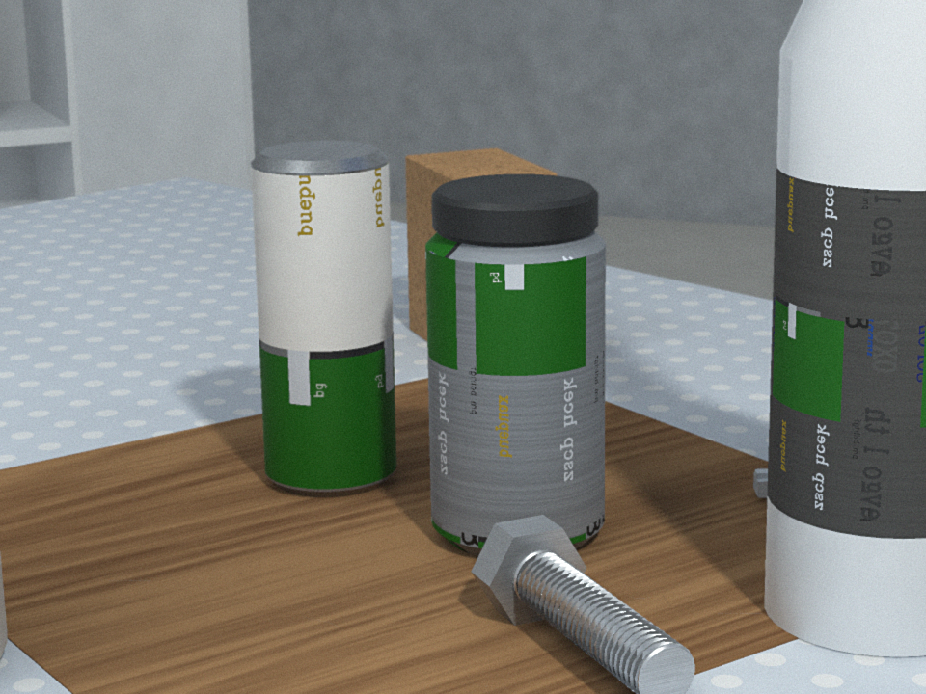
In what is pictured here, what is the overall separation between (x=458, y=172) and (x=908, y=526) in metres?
0.385

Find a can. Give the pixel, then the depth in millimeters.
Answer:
(325, 316), 740 millimeters

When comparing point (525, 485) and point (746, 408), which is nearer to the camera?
point (525, 485)

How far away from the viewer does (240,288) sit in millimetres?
1096

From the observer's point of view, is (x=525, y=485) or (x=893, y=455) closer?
(x=893, y=455)

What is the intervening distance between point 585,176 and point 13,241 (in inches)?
130.77

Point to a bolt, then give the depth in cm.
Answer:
(580, 609), 60.1 cm

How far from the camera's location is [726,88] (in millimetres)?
4305

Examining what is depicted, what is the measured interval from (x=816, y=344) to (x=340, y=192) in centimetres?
20.9

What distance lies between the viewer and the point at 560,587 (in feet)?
2.018

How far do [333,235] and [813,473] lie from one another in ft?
0.707

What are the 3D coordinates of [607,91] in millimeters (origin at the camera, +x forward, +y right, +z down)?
(4409, 327, -581)

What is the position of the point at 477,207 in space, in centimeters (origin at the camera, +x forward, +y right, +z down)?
(66.3, 0.5, -4.8)

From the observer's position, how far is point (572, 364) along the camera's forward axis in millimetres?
678

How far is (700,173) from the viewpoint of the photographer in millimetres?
4378

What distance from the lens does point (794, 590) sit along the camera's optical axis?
62.8 cm

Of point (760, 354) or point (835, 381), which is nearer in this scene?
point (835, 381)

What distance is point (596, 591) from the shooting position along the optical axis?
607mm

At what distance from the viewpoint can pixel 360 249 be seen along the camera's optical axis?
738mm
